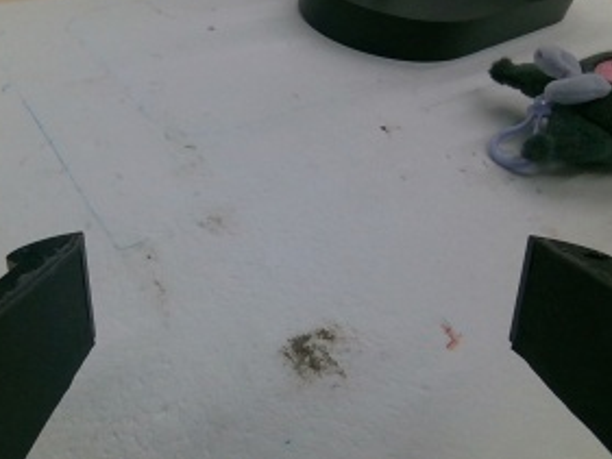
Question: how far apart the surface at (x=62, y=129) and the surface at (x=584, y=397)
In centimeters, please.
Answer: 24.6

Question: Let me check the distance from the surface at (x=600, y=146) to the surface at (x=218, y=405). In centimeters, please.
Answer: 23.4

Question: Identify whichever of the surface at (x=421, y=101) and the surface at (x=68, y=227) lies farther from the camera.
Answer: surface at (x=421, y=101)

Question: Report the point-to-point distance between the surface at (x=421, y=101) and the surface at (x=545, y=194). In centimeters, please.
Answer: 9.7

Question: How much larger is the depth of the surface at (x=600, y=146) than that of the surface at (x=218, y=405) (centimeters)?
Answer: 10.8

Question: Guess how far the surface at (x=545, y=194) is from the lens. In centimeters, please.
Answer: 26.7

